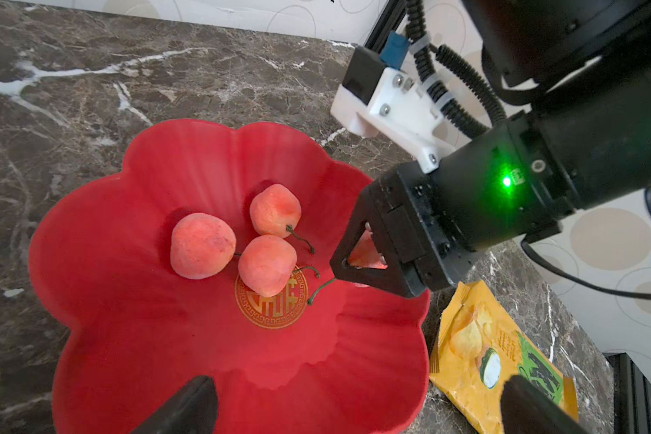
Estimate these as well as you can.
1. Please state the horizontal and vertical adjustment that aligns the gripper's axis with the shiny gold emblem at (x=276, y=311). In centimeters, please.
Left: 6.5cm, down: 7.4cm
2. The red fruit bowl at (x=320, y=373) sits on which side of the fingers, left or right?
Left
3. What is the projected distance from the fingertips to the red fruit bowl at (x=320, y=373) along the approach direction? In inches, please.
About 3.5in
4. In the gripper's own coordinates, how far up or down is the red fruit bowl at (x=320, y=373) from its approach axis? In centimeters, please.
Down: 10.6cm
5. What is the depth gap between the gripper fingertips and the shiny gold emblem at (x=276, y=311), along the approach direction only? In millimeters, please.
About 116mm
